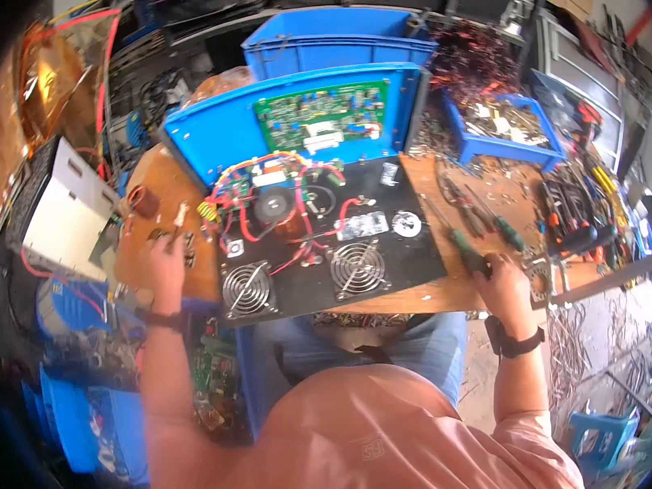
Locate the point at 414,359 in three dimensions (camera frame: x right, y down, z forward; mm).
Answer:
(189, 252, 482)

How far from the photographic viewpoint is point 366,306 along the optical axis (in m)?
0.404

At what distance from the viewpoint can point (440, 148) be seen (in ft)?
1.668

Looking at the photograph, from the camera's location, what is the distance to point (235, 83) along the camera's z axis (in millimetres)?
535

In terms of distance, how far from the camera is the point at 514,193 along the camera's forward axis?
456 millimetres

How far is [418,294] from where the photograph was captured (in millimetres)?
402

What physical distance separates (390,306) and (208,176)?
0.411 metres

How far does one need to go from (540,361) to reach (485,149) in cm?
46.0

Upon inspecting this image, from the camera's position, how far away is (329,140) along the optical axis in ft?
1.300

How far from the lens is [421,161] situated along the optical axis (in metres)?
0.502

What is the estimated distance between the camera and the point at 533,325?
26.4 cm

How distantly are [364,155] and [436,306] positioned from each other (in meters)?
0.315

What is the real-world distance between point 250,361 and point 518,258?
2.330 feet

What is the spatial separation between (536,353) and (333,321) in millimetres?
930

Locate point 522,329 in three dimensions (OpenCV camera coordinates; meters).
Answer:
(0.278, 0.125, 0.264)

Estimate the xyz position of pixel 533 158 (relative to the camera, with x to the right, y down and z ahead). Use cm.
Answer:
(54.9, -22.9, 46.9)

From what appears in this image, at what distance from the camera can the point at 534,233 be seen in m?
0.413
